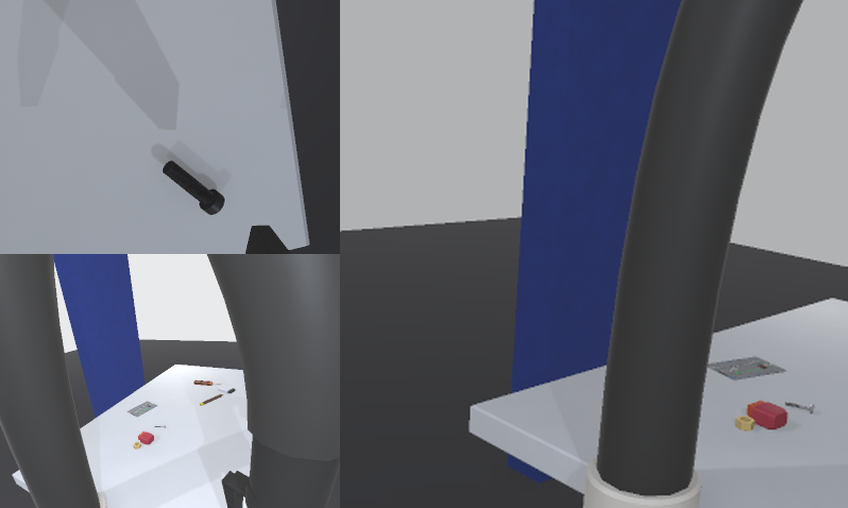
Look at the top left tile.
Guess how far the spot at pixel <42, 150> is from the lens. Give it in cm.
14.8cm

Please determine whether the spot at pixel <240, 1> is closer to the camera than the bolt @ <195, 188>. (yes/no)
Yes

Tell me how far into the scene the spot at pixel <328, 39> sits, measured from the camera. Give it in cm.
90.9cm

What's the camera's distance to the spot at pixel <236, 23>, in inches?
5.3in

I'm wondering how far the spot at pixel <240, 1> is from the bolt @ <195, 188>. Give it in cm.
6.9cm

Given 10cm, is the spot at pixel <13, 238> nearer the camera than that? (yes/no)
No

